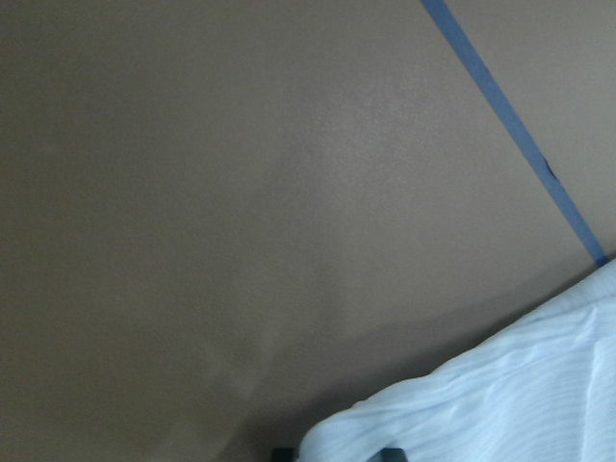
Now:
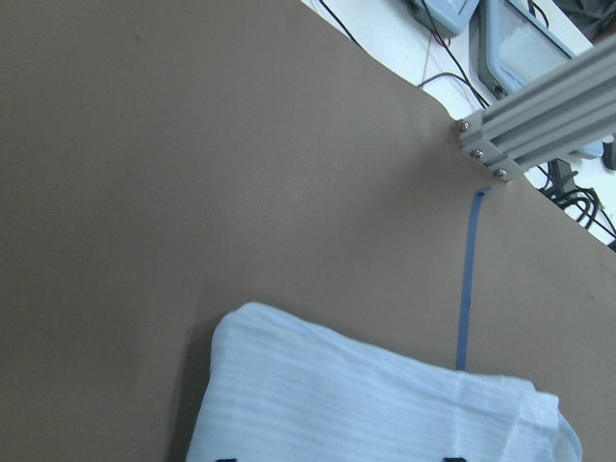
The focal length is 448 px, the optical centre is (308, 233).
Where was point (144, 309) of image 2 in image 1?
out of view
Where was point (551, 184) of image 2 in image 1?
out of view
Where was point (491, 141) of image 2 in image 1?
out of view
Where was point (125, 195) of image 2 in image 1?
out of view
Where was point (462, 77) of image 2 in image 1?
out of view
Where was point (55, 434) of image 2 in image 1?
out of view
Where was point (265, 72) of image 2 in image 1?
out of view
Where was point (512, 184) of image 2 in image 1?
out of view
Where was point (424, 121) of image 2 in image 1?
out of view
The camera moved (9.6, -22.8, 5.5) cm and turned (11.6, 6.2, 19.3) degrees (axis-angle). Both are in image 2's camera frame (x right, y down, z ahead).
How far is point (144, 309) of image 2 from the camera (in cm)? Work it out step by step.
Same point in image 1: out of view, so can't triangulate
Depth by eye ~ 20.7 cm
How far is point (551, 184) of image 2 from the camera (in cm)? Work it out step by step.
Same point in image 1: out of view, so can't triangulate
Depth by eye ~ 68.0 cm
